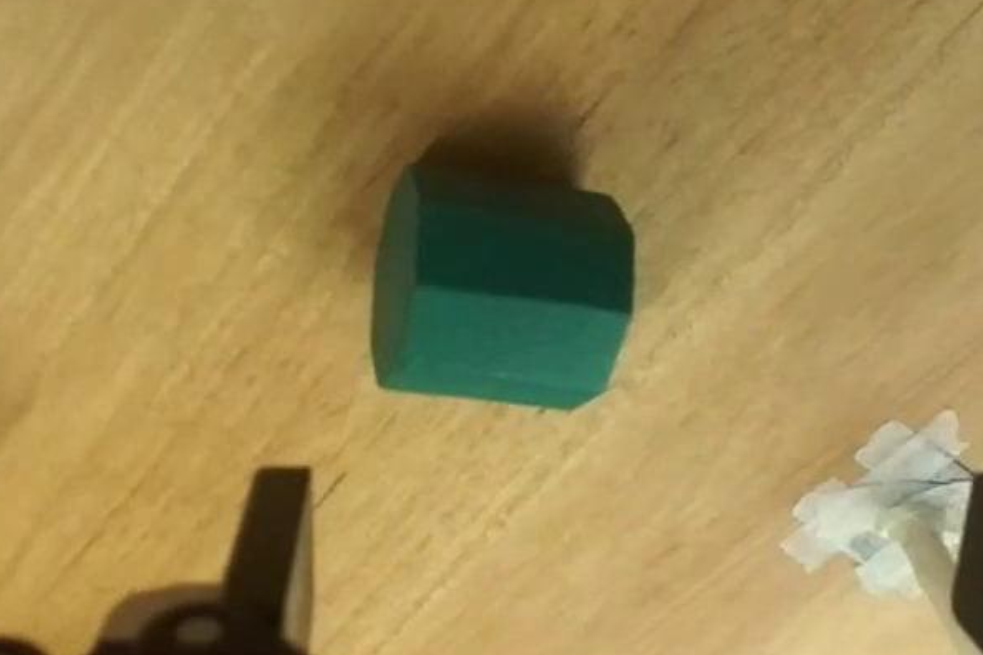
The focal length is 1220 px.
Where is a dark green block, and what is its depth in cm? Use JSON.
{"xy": [503, 271], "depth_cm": 19.6}
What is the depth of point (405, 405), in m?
0.251
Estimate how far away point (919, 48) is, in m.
0.222
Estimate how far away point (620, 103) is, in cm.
22.2
